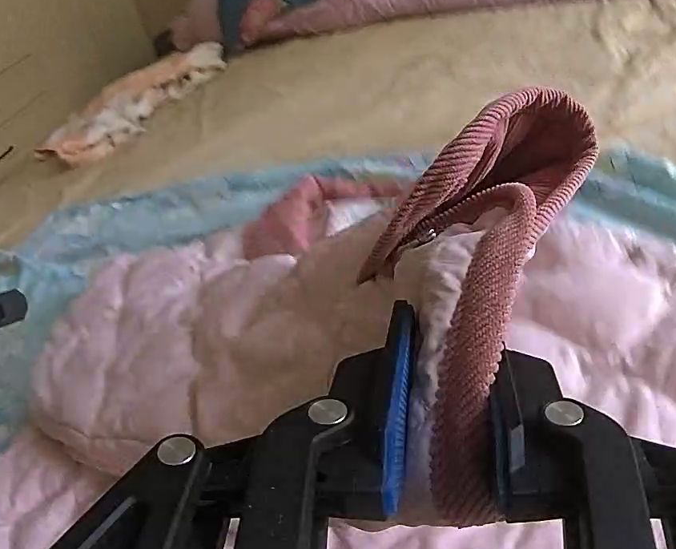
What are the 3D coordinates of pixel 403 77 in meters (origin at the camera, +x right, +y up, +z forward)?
(0.098, 0.313, 0.734)

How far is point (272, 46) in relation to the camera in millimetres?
1186

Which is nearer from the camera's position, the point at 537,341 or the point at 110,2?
the point at 537,341

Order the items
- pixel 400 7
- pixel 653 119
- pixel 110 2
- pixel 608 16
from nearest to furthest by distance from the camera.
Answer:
pixel 653 119 < pixel 608 16 < pixel 400 7 < pixel 110 2

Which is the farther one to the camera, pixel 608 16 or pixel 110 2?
pixel 110 2

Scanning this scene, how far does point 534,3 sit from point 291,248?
0.830 meters

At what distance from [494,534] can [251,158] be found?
1.904 ft

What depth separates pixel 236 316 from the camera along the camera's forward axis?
0.954 ft

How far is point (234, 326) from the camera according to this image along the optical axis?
0.284 metres

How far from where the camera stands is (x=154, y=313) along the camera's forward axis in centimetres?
34.1

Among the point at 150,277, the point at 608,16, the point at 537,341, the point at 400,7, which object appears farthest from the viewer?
the point at 400,7

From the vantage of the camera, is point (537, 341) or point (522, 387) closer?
point (522, 387)

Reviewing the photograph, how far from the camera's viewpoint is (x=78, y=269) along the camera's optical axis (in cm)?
58.2

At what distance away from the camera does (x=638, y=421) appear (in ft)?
0.622

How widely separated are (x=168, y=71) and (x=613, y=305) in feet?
3.829

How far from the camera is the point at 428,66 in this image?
2.424 ft

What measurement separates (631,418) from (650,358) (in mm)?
35

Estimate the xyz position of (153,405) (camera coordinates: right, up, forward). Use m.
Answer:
(-0.111, -0.079, 0.271)

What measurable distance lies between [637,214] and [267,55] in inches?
40.10

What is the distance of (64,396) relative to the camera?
312mm

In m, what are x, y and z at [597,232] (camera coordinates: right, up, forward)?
(0.184, 0.026, 0.315)

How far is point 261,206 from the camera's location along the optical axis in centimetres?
53.2

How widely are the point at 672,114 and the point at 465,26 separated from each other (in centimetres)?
53.8
